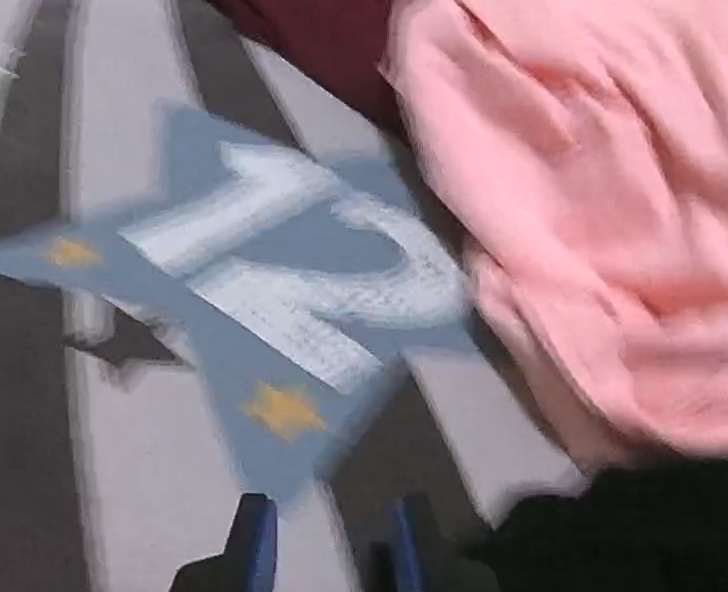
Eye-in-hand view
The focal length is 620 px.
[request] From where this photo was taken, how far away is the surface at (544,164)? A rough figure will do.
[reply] 9 in
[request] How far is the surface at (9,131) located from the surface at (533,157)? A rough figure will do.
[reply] 9 in
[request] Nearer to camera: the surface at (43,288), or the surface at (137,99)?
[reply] the surface at (43,288)
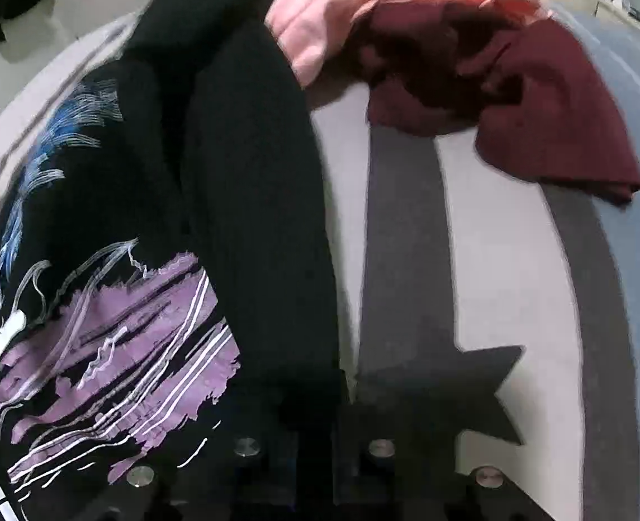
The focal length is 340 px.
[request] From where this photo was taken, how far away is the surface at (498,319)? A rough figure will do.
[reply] 5 in
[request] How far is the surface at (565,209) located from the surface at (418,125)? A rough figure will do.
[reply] 4 in
